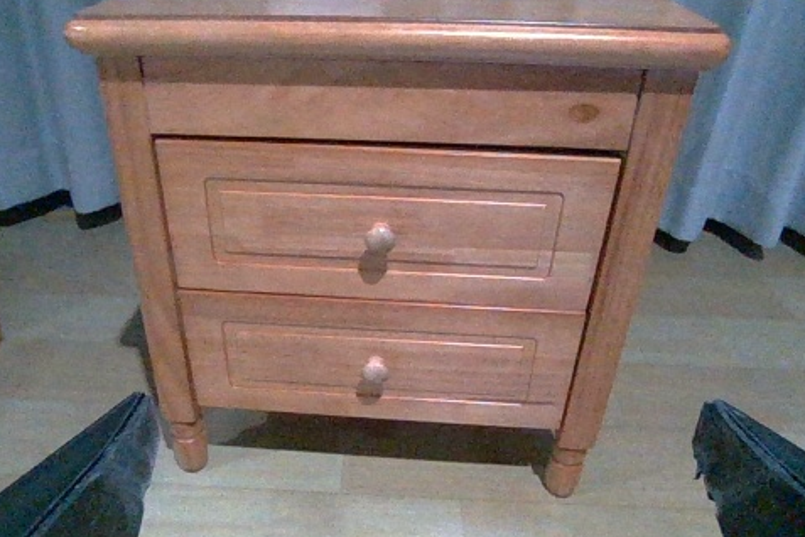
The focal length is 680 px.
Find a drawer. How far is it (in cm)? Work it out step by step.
Position in the image: (267, 352)
Edge pixels: (189, 348), (570, 371)
Span in pixels = sqrt((570 - 189)^2 + (371 - 348)^2) = 382 px
Physical span: about 35.3 cm
Depth = focal length * physical span / span in pixels = 680 * 35.3 / 382 = 62.8 cm
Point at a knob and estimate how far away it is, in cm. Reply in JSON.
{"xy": [380, 238], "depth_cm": 55.4}
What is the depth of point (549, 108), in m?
0.49
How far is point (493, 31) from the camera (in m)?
0.45
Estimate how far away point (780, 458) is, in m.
0.09
